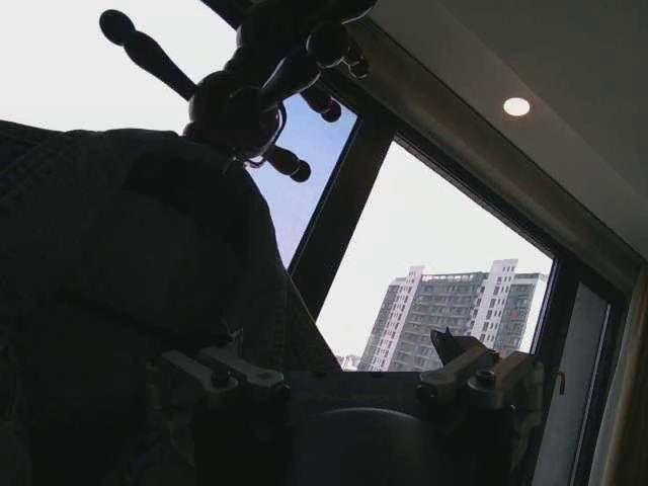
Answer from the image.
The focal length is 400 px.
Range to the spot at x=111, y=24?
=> ~36.9 centimetres.
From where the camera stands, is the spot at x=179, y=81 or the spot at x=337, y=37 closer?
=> The spot at x=337, y=37.
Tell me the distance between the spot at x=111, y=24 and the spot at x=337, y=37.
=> ~23.5 centimetres.
